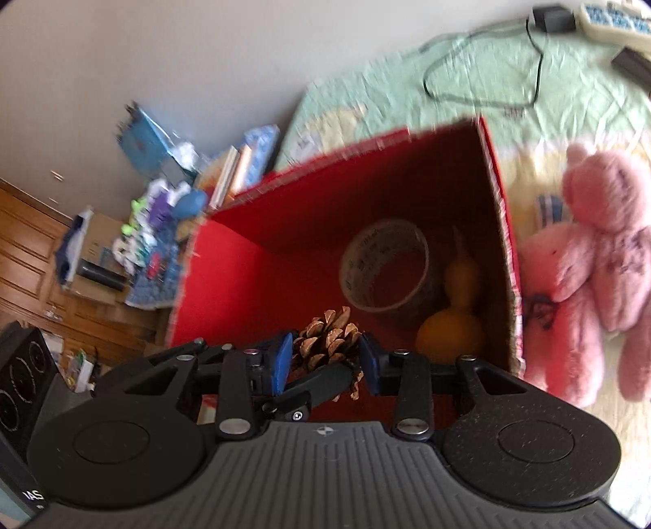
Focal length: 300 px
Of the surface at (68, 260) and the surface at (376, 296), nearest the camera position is the surface at (376, 296).
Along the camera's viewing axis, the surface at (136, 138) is 23 inches out.
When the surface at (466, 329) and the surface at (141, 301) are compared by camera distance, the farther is the surface at (141, 301).
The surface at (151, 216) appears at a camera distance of 26 inches.
